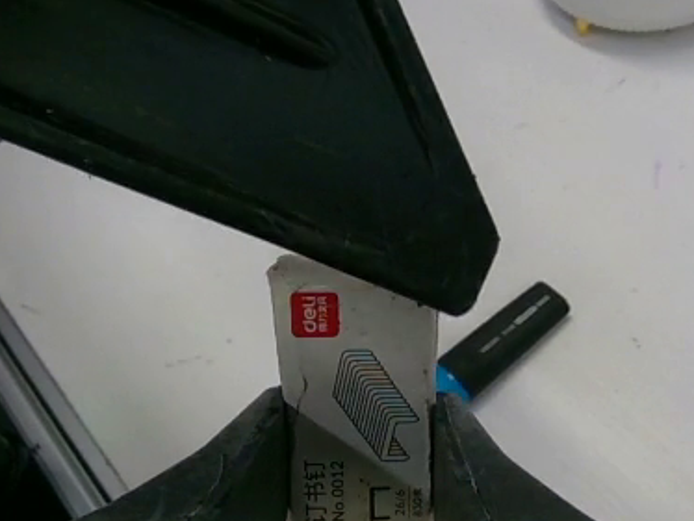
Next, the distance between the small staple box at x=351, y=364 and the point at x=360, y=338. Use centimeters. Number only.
0.5
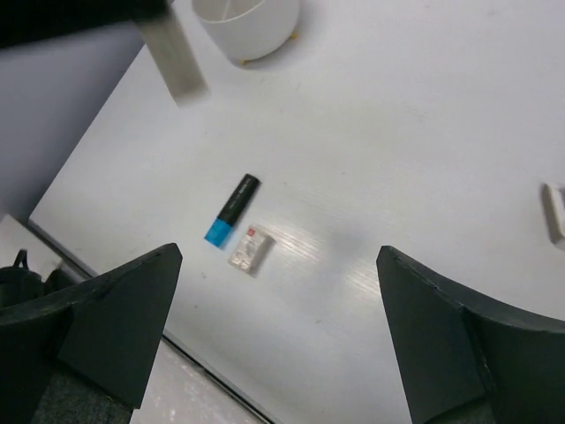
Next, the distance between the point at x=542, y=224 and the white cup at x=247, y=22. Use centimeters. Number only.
42.7
